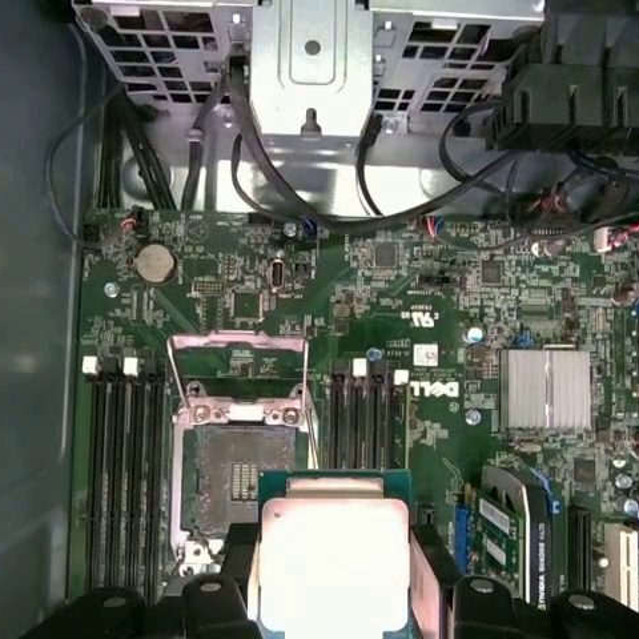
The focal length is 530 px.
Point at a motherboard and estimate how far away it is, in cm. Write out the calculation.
Position in the image: (373, 360)
Edge pixels: (76, 400), (638, 423)
Size in the image = √((638 − 76)² + (423 − 400)²) = 562 px
True size ≈ 30.1 cm
Depth = focal length × true size / size in the image = 530 × 30.1 / 562 = 28.4 cm
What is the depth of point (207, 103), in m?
0.29
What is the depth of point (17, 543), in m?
0.23
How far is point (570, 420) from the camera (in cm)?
27.4
